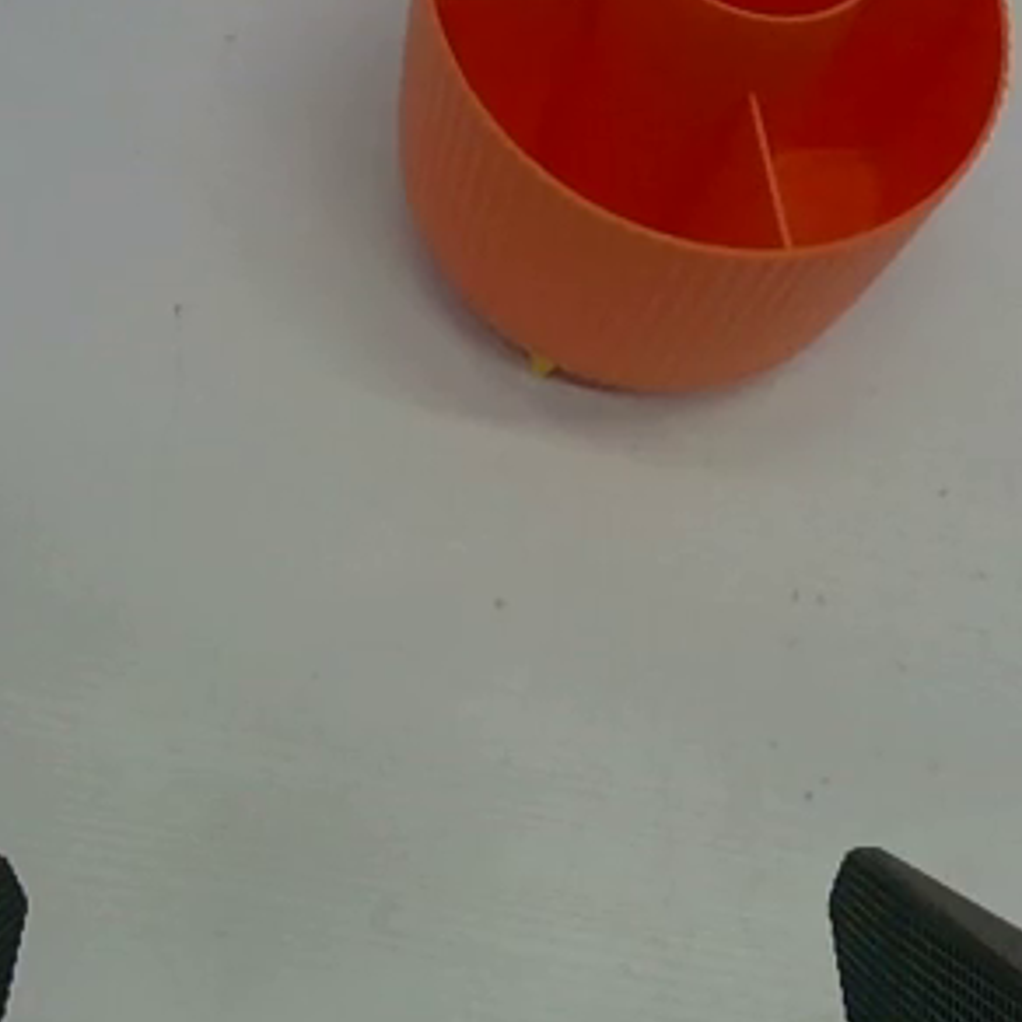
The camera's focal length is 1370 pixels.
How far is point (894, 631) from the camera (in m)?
0.400
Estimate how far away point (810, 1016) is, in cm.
36.9
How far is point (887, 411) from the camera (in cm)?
41.7
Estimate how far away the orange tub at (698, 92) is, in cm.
34.0
